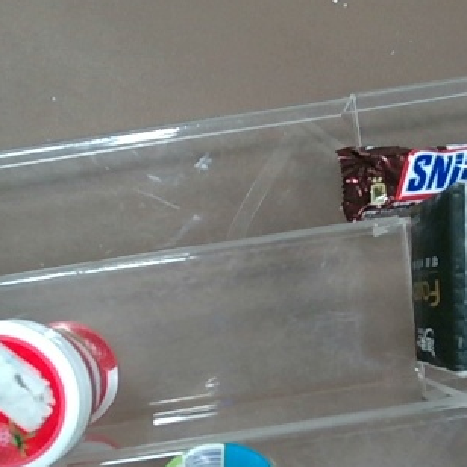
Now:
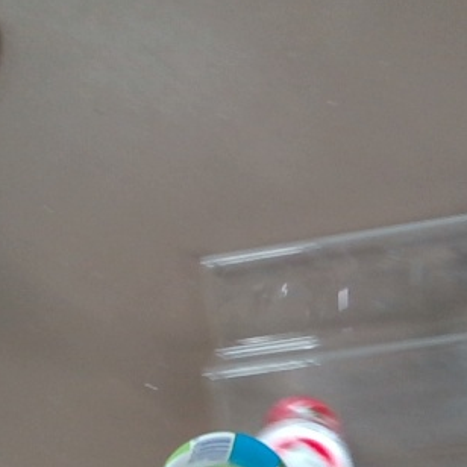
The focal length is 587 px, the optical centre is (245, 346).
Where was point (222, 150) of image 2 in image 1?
out of view
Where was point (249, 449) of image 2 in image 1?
moved
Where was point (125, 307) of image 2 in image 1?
out of view
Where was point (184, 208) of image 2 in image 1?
out of view
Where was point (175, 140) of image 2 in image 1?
out of view
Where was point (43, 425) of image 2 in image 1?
out of view
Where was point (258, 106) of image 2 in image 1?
out of view
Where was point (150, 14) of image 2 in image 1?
out of view
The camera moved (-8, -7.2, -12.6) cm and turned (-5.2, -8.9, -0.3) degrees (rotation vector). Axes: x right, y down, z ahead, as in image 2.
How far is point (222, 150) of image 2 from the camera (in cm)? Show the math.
Same point in image 1: out of view, so can't triangulate
Depth by eye: about 47.6 cm
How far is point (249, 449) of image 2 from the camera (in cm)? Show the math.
Same point in image 1: it moved, so can't triangulate
Depth by eye: about 18.5 cm
